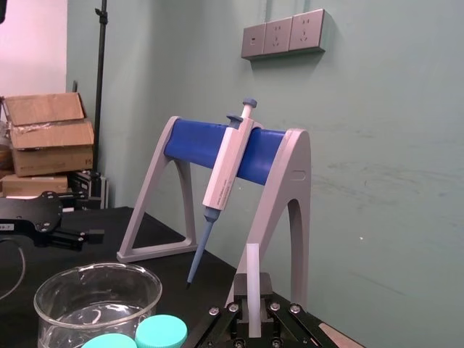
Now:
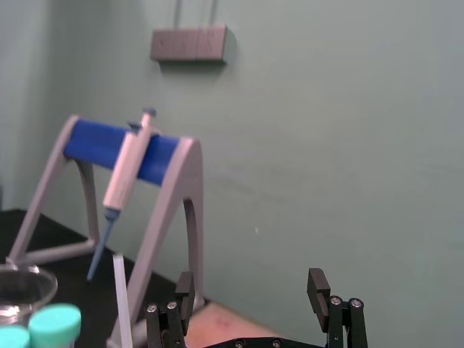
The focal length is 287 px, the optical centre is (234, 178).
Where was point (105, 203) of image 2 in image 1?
[205, 203]
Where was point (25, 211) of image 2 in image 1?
[132, 209]
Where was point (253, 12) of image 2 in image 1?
out of view
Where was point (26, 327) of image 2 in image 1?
[133, 337]
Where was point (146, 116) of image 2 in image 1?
[246, 109]
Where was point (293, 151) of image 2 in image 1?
[410, 145]
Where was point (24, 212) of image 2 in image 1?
[131, 210]
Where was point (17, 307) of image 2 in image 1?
[126, 308]
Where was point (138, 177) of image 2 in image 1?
[238, 175]
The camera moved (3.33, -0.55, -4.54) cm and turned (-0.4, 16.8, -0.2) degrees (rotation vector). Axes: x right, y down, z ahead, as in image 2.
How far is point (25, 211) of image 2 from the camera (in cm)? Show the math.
Match in image 1: (132, 209)
Lens distortion: small
Corrected for the turn = (132, 209) rotated by (0.4, -16.8, 0.2) degrees = (23, 211)
Shift in x = 23 − 25 = -2 px, too small to triangulate
Depth ≈ 74.5 cm
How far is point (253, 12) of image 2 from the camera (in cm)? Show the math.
Match in image 1: out of view, so can't triangulate
Depth ≈ 74.8 cm
